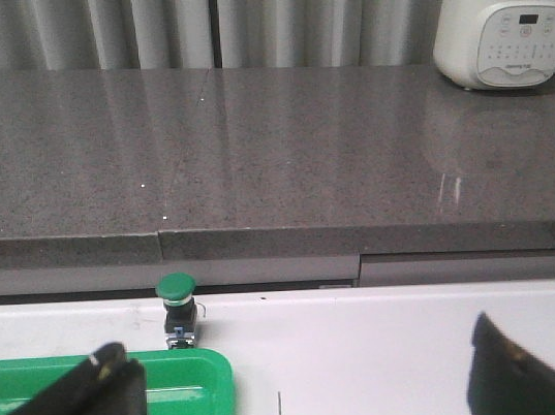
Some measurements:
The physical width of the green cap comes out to 3.8 centimeters.
